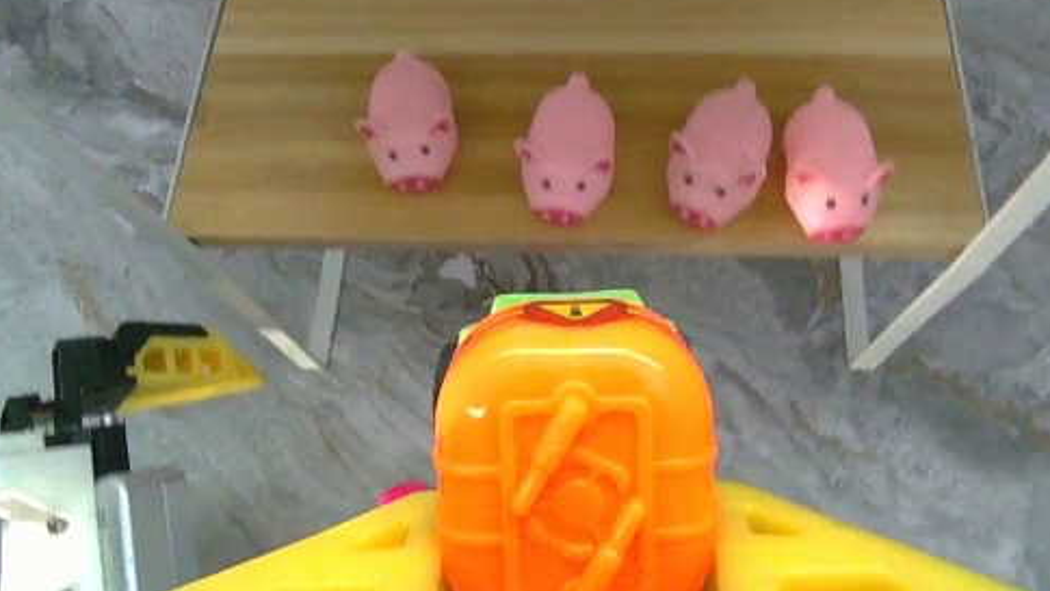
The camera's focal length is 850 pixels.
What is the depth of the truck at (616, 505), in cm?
7.5
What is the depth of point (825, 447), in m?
0.416
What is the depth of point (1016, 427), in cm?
41.5
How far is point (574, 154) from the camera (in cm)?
27.9
